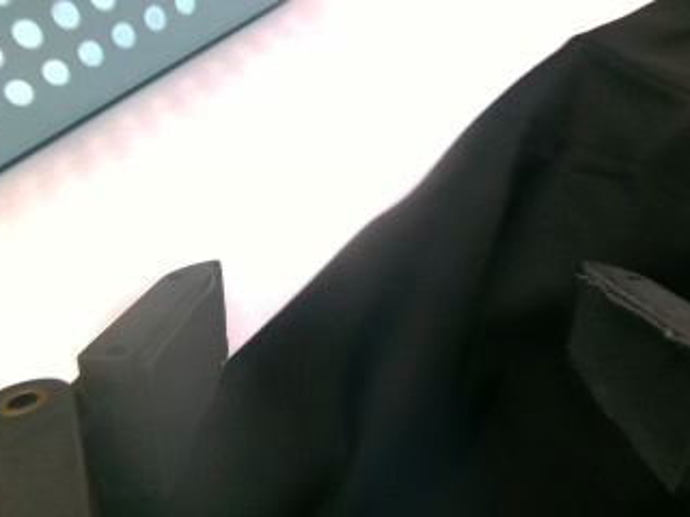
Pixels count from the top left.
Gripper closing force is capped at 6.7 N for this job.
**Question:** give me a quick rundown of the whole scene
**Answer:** Wrist view with two dark grey gripper fingers reaching in from the lower left and right edges. Black cloth with soft folds covers most of the right and bottom, lying against a very bright, overexposed white surface. A grey-blue panel or container side with rows of round pale holes shows in the top left corner.

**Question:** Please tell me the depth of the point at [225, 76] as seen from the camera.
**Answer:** 201 mm.

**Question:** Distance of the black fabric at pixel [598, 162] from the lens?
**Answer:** 142 mm.

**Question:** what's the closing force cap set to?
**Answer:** The closing force is capped at 6.7 N.

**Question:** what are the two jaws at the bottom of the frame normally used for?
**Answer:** gripping and holding objects

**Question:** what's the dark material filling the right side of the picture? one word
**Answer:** fabric

